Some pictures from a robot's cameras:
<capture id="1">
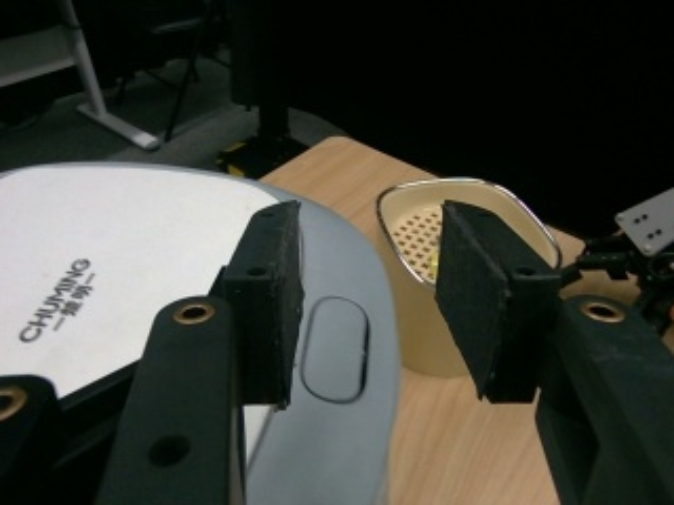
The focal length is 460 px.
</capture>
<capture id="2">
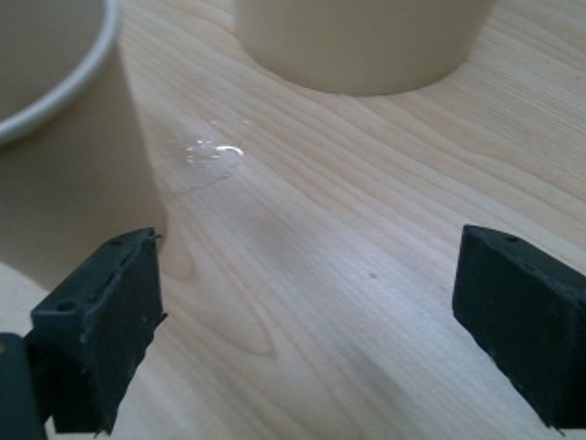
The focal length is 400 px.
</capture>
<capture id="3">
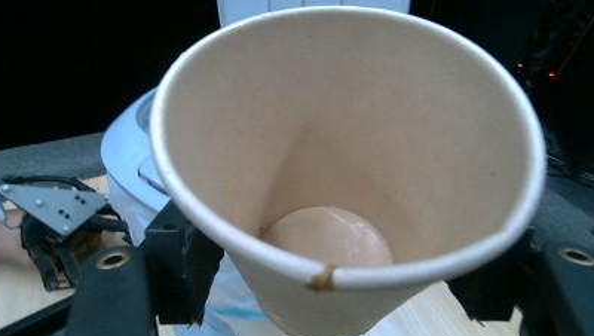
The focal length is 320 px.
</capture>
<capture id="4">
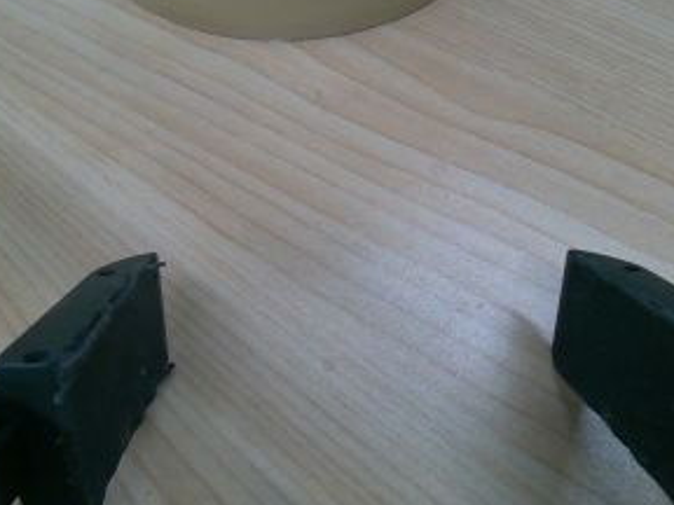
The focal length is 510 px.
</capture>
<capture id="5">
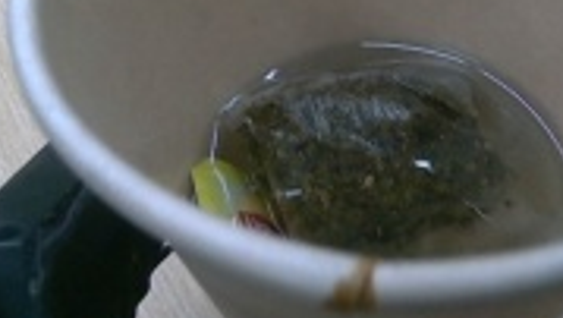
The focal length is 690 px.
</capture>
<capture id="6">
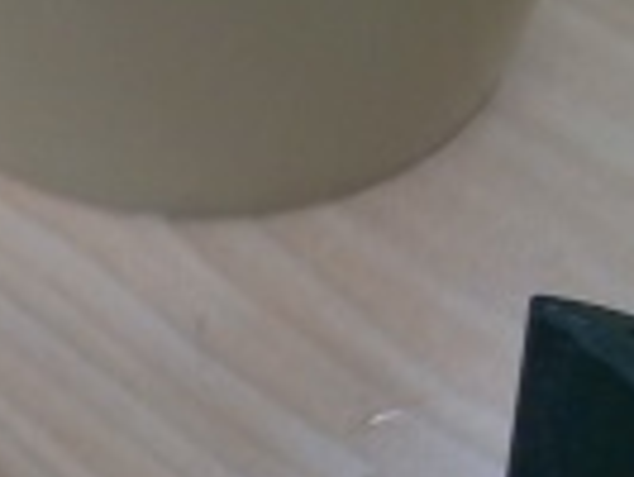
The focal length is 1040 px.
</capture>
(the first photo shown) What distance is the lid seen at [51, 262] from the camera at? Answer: About 17.0 cm.
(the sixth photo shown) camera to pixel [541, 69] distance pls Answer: About 22.0 cm.
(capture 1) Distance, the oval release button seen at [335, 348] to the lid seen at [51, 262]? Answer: About 11.1 cm.
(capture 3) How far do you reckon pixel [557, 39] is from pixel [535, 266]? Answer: About 199.7 cm.
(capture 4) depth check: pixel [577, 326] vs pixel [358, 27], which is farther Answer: Pixel [358, 27].
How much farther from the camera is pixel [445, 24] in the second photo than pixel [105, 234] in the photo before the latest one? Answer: 9.4 cm.
